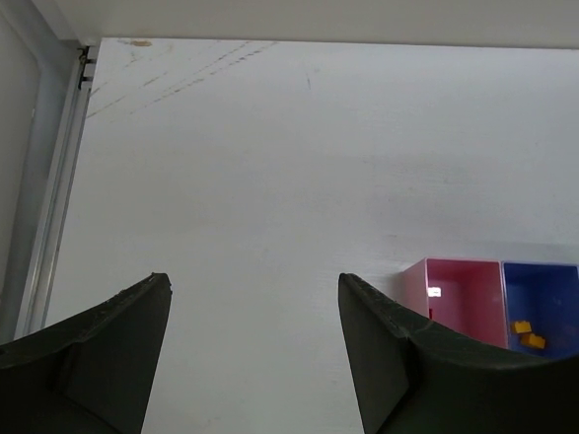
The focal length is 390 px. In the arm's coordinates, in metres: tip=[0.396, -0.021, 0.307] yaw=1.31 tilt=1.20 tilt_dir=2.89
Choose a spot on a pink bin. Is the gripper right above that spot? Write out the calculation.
Pink bin: at (459, 293)
Going straight down, the gripper lands at: (267, 336)
Error right in the image ≈ 0.216 m
Error up in the image ≈ 0.045 m
Image right, in the arm's axes = (cos(yaw), sin(yaw)) = (cos(1.31), sin(1.31)) = (0.258, 0.966)
Image up, in the arm's axes = (-sin(yaw), cos(yaw)) = (-0.966, 0.258)
Move = error right × image right + error up × image up = 0.216 × (0.258, 0.966) + 0.045 × (-0.966, 0.258) = (0.012, 0.220) m
Goal = tip + move = (0.396, -0.021) + (0.012, 0.220) = (0.408, 0.199) m
Distance to move = √(0.012² + 0.220²) = 0.220 m
Lined up (within 0.02 m)? 0.220 ≥ 0.02, so no
